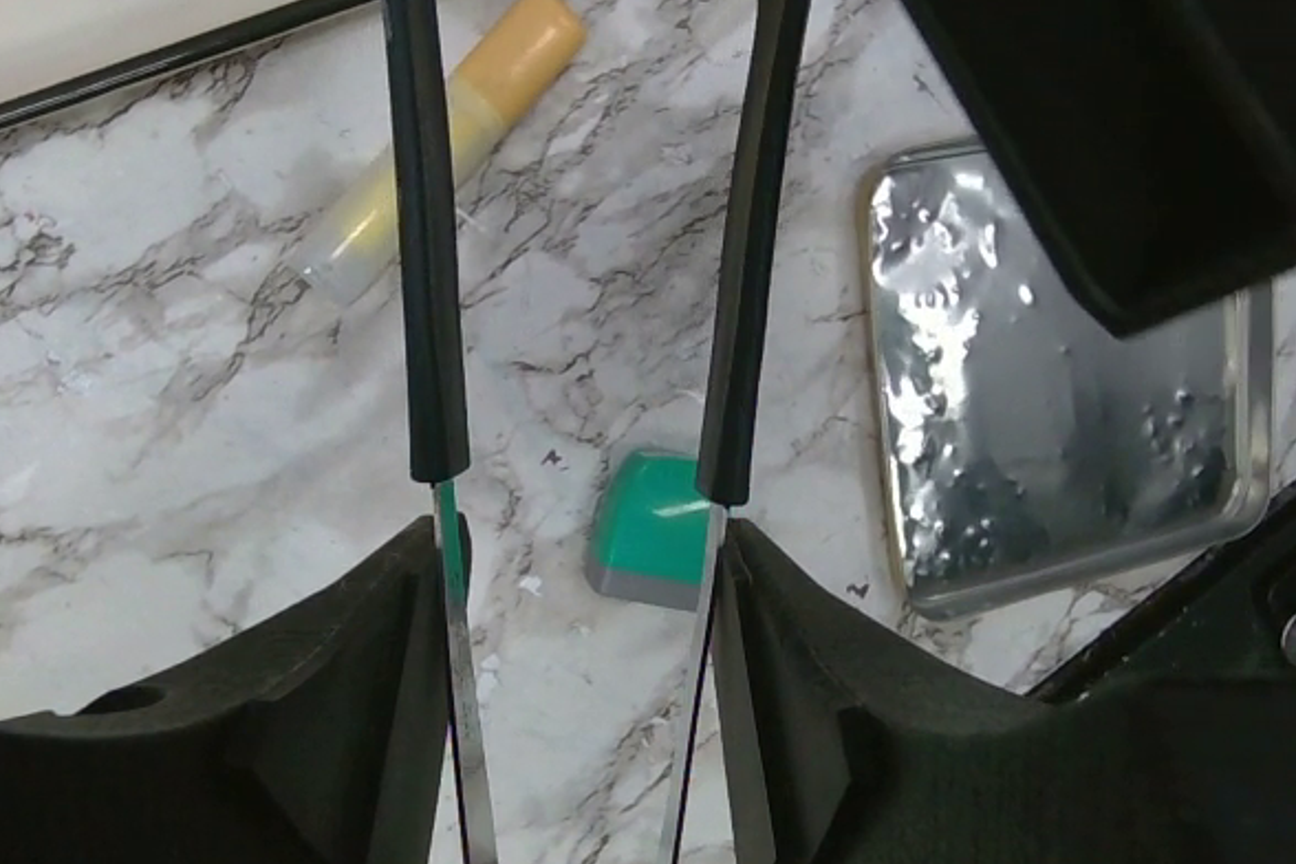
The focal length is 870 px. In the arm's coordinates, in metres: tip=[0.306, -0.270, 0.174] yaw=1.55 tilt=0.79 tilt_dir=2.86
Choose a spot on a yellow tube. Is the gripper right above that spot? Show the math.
Yellow tube: at (525, 51)
Going straight down, the gripper lands at: (489, 431)
Offset right in the image ≈ 0.010 m
Offset up in the image ≈ 0.121 m
Image right, in the arm's axes = (cos(yaw), sin(yaw)) = (cos(1.55), sin(1.55)) = (0.021, 1.000)
Image up, in the arm's axes = (-sin(yaw), cos(yaw)) = (-1.000, 0.021)
Move = offset right * image right + offset up * image up = 0.010 * (0.021, 1.000) + 0.121 * (-1.000, 0.021) = (-0.121, 0.013) m
Target = tip + move = (0.306, -0.270) + (-0.121, 0.013) = (0.185, -0.257) m
Distance to move = sqrt((-0.121)^2 + 0.013^2) = 0.122 m
Lined up (within 0.02 m)? 0.122 >= 0.02, so no
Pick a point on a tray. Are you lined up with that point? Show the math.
Tray: at (1061, 455)
Going straight down, the gripper lands at: (489, 431)
Offset right in the image ≈ 0.235 m
Offset up in the image ≈ -0.017 m
Image right, in the arm's axes = (cos(yaw), sin(yaw)) = (cos(1.55), sin(1.55)) = (0.021, 1.000)
Image up, in the arm's axes = (-sin(yaw), cos(yaw)) = (-1.000, 0.021)
Move = offset right * image right + offset up * image up = 0.235 * (0.021, 1.000) + (-0.017) * (-1.000, 0.021) = (0.022, 0.235) m
Target = tip + move = (0.306, -0.270) + (0.022, 0.235) = (0.328, -0.035) m
Distance to move = sqrt(0.022^2 + 0.235^2) = 0.236 m
Lined up (within 0.02 m)? 0.236 >= 0.02, so no
